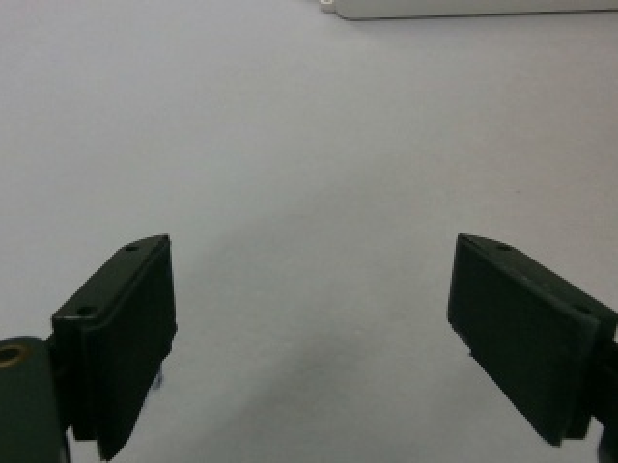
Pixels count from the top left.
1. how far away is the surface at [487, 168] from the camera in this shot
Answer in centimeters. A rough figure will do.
18
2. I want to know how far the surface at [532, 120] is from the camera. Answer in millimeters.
191
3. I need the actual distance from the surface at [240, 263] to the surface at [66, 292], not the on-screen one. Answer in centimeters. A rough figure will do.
7
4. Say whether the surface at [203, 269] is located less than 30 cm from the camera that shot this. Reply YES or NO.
YES.
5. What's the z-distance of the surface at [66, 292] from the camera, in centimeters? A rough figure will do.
16
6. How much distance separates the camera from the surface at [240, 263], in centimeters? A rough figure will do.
16
